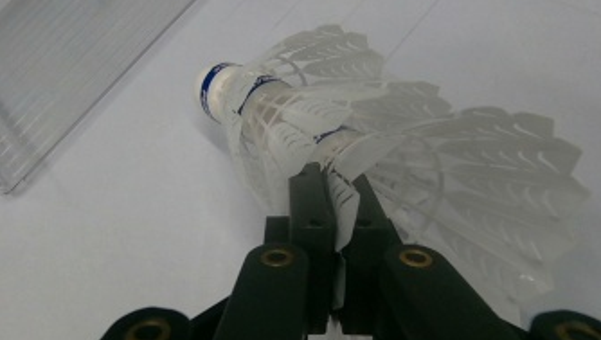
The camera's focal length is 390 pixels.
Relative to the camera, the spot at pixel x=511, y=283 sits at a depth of 10 centimeters.
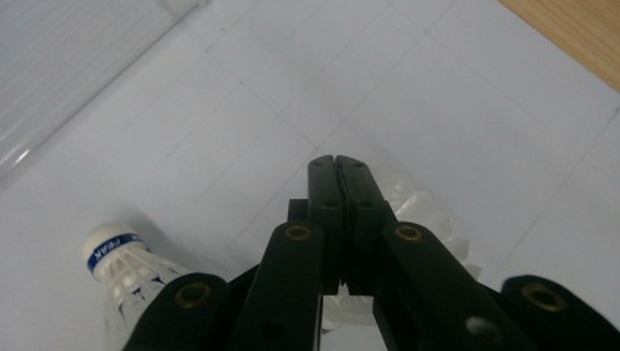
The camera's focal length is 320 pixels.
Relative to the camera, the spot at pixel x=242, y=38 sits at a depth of 19 centimeters.
